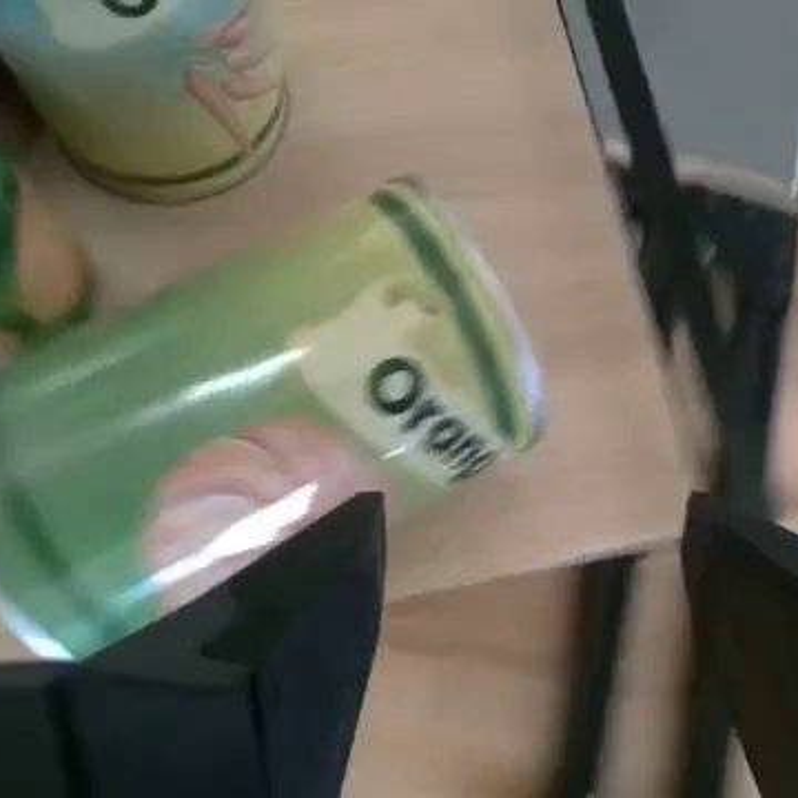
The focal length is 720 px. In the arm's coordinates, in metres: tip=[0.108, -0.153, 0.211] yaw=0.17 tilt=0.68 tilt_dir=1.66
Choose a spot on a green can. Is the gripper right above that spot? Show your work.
Green can: pixel (229, 433)
Going straight down, the gripper lands at: (490, 577)
Error right in the image ~ -0.057 m
Error up in the image ~ 0.023 m
Image right, in the arm's axes = (cos(yaw), sin(yaw)) = (cos(0.17), sin(0.17)) = (0.986, 0.169)
Image up, in the arm's axes = (-sin(yaw), cos(yaw)) = (-0.169, 0.986)
Move = error right * image right + error up * image up = -0.057 * (0.986, 0.169) + 0.023 * (-0.169, 0.986) = (-0.060, 0.013) m
New position = tip + move = (0.108, -0.153) + (-0.060, 0.013) = (0.048, -0.140) m
Distance to move = sqrt((-0.060)**2 + 0.013**2) = 0.061 m
Lined up (within 0.02 m)? 0.061 >= 0.02, so no
